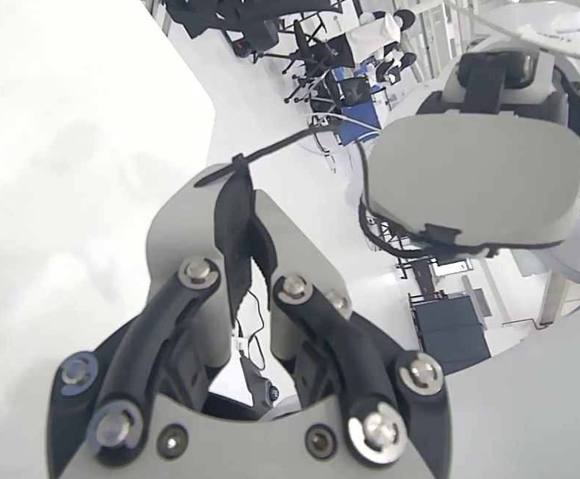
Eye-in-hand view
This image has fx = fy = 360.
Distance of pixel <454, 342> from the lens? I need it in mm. 6615 mm
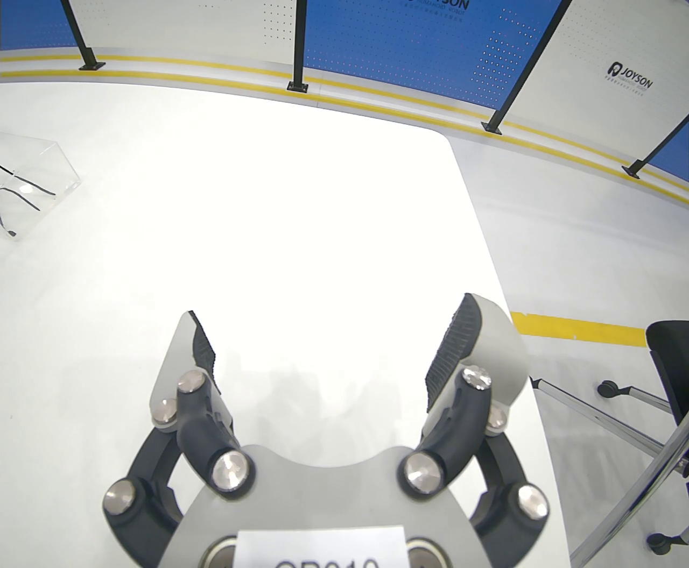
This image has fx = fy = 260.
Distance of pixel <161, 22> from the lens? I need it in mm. 1287 mm
